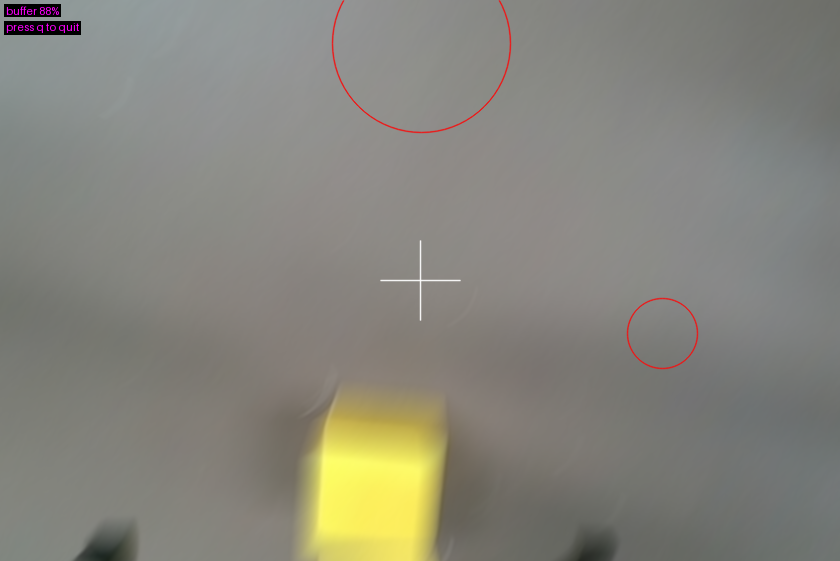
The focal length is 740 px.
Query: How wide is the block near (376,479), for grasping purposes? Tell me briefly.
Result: Probably around 2.0in.
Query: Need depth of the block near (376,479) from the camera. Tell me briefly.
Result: About 11.7in.
